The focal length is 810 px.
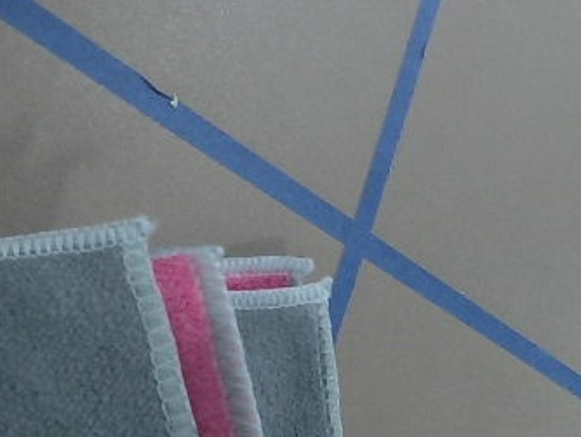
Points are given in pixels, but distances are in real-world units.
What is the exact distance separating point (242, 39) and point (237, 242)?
7.0 cm

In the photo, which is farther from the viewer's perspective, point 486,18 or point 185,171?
point 486,18

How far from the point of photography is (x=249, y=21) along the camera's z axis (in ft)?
0.923

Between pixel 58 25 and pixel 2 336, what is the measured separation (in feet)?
0.316

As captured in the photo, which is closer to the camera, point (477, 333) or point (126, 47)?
point (126, 47)

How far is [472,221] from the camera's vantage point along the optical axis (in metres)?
0.349

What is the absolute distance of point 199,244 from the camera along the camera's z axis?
10.08 inches

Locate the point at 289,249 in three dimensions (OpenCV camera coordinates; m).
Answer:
(0.000, 0.011, 0.280)

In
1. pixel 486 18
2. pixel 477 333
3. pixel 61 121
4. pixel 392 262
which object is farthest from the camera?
pixel 486 18

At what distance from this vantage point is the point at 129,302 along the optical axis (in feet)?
0.660

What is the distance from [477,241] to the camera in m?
0.350

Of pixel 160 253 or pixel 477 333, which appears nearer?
pixel 160 253

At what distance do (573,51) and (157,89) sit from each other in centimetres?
23.5

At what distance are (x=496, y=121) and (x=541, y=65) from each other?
0.044 m

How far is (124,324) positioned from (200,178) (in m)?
0.073

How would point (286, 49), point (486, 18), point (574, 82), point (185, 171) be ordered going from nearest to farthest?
point (185, 171) → point (286, 49) → point (486, 18) → point (574, 82)

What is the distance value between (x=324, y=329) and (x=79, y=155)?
92 mm

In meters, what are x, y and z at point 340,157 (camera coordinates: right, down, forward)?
(0.018, -0.022, 0.303)

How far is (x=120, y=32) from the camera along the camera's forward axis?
24.8cm

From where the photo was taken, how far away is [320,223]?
0.292 meters

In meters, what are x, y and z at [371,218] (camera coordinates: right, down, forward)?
(0.030, 0.000, 0.310)

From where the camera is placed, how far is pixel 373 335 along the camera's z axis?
11.93 inches

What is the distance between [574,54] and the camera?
0.407 meters
